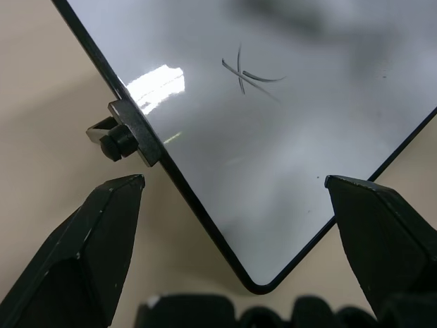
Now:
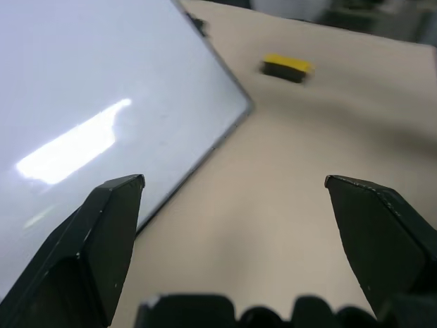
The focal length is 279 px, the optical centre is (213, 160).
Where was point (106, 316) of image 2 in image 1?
on the gripper
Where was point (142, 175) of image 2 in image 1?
on the gripper
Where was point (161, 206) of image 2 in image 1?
hidden
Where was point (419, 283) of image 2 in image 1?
on the gripper
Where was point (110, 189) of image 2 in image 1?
on the gripper
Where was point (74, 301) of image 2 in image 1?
on the gripper
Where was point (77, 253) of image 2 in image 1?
on the gripper
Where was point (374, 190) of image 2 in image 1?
on the gripper
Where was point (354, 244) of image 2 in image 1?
on the gripper
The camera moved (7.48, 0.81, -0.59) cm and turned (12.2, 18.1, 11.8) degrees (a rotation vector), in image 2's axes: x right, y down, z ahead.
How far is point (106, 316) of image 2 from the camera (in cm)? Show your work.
Same point in image 1: it moves with the camera, so can't triangulate
Depth ≈ 6.7 cm
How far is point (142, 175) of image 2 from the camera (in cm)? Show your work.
Same point in image 1: it moves with the camera, so can't triangulate
Depth ≈ 10.4 cm
